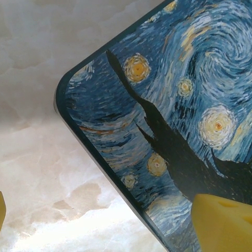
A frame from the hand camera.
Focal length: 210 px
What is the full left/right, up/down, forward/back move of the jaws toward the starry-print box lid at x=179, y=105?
right by 1.6in / up by 1.5in / forward by 1.1in
